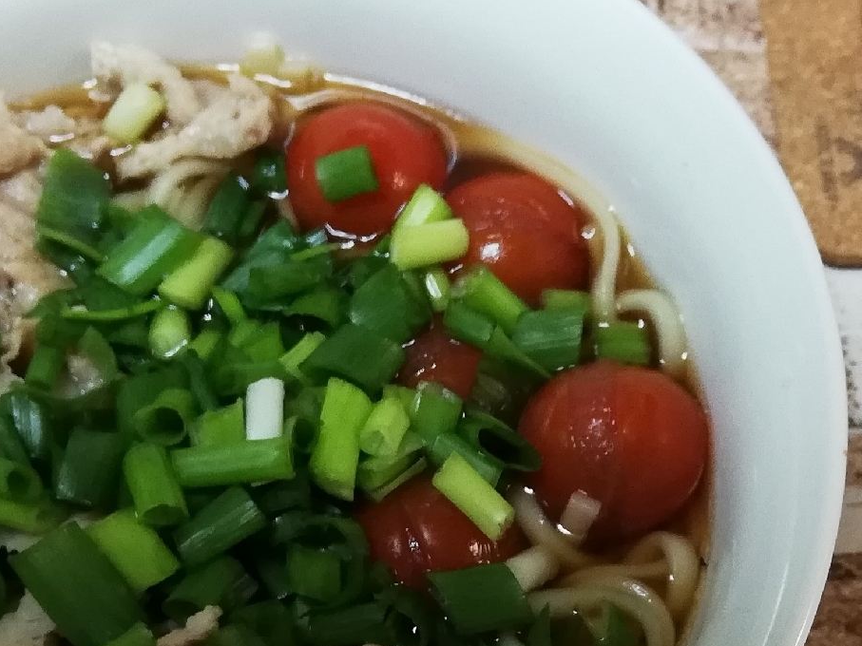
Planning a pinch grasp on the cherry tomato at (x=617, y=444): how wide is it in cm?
2.5

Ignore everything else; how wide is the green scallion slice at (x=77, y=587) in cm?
1.2

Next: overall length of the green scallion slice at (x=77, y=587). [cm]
1.8

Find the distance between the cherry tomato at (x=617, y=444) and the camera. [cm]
33.0

